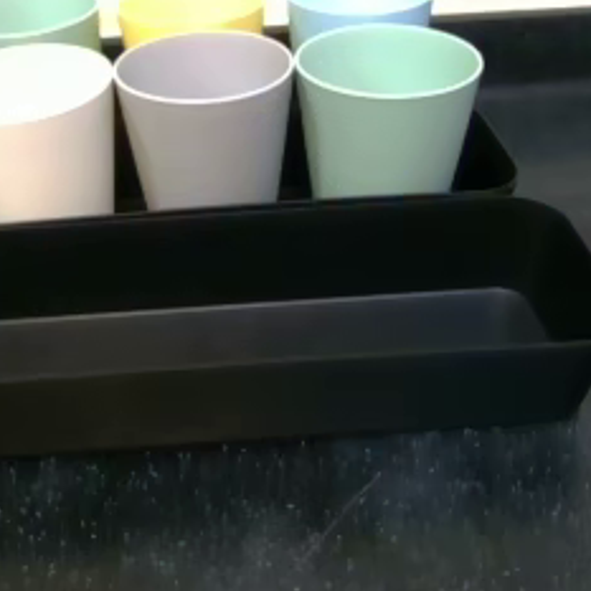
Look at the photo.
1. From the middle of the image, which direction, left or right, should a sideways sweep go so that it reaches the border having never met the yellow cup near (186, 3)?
Right.
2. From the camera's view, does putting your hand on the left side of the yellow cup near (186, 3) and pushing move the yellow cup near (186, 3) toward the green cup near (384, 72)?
Yes.
